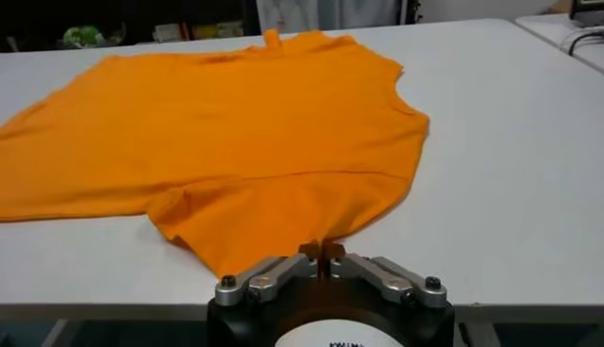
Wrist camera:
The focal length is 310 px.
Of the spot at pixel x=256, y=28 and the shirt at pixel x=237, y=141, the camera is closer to the shirt at pixel x=237, y=141.
